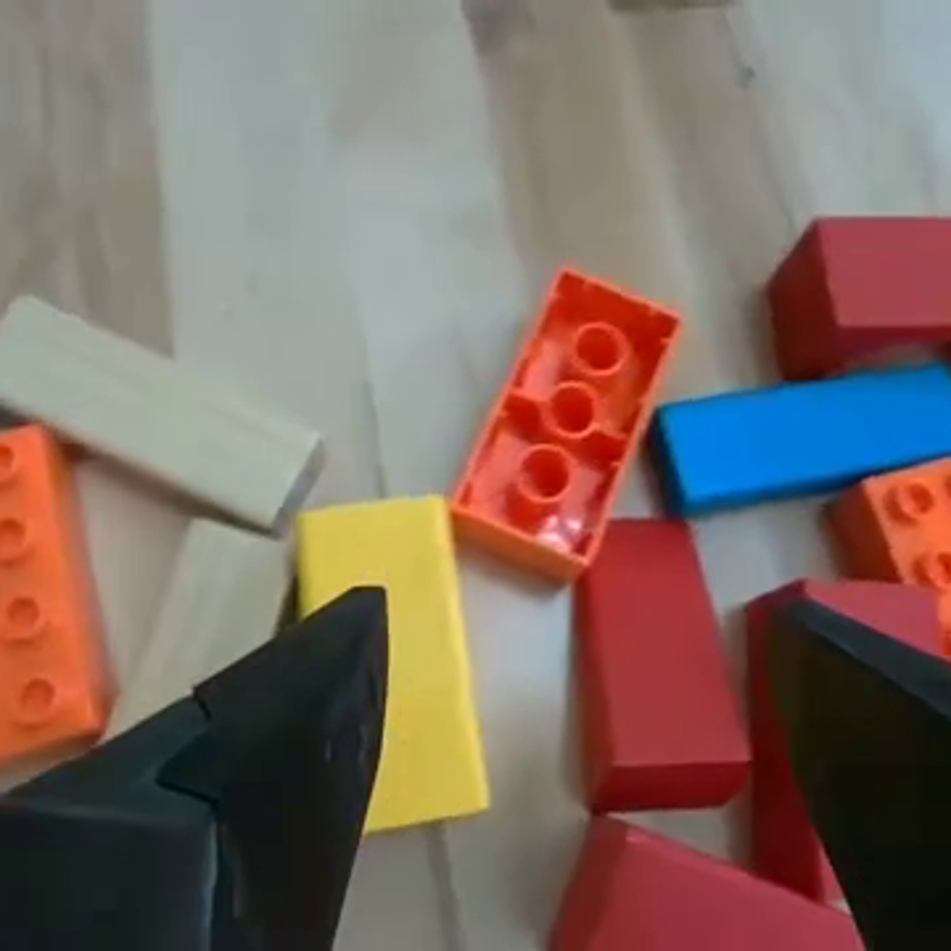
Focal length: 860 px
> If the robot clears objects from right to left in the image, which does it pick first, the yellow block at (373, 542) or the red block at (667, 754)?
the red block
> If the red block at (667, 754) were knocked directly away from the yellow block at (373, 542), would it slide toward the right or left edge of the picture?
right
> Ranked by vertical place in the image, with rank 1 nearest the top edge, which of the red block at (667, 754) or the yellow block at (373, 542) has the higher-numbered rank?
the red block
